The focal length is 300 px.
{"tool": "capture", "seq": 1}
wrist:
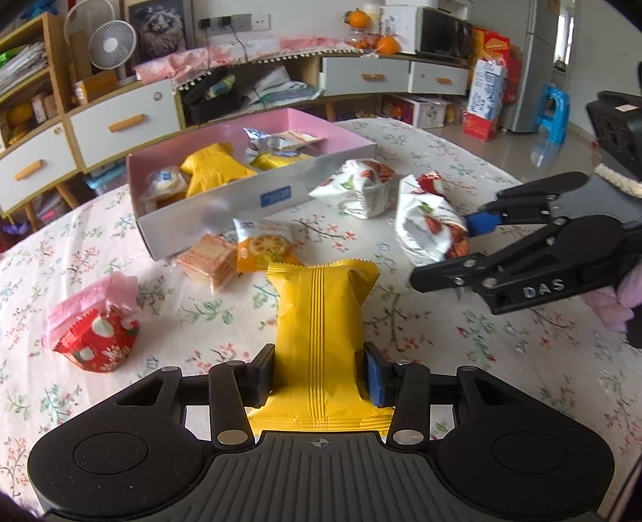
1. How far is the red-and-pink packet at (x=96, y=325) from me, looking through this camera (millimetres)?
136
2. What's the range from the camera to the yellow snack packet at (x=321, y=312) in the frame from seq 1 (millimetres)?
141
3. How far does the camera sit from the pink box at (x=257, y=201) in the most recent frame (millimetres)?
259
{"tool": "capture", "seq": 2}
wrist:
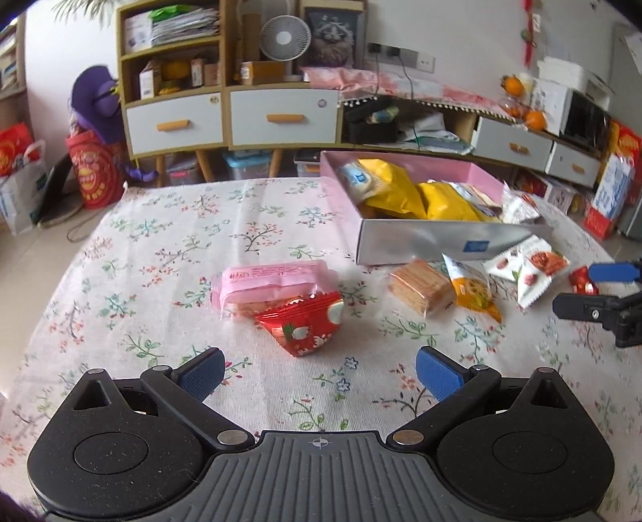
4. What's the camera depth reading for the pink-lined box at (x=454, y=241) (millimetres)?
263
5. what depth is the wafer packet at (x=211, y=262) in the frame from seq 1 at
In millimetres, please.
212
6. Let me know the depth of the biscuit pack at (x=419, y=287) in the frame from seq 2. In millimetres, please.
223
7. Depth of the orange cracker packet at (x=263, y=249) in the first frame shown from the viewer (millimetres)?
213
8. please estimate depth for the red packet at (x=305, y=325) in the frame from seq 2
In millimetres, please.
165
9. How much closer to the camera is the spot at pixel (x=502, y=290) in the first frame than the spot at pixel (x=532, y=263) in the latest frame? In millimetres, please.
96
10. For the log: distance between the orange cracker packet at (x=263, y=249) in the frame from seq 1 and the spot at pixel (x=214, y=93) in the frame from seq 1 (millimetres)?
893
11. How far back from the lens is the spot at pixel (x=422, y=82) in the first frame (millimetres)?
1174
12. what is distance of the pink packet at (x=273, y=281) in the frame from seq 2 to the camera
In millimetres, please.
208
